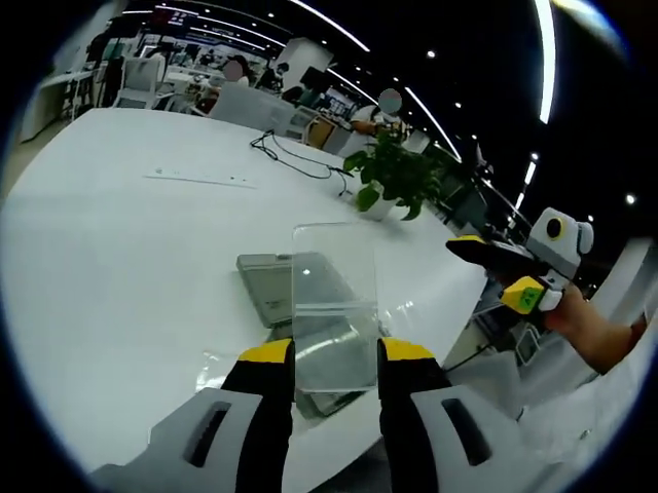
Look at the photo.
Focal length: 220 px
- In terms of depth, which comes first from the camera: the spot at <476, 280> or the spot at <282, 212>? Answer in JSON.
- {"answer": "spot at <282, 212>"}
- Now determine: the spot at <515, 201> or the spot at <181, 311>, which is farther from the camera? Answer in JSON.
- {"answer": "spot at <515, 201>"}
- Would the spot at <335, 300> be more than 20 centimeters from the camera in this shot? Answer in JSON.
- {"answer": false}
- How long would a straight line from the spot at <476, 280> to the spot at <282, 212> be in cm? Answer in JSON.
- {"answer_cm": 109.4}
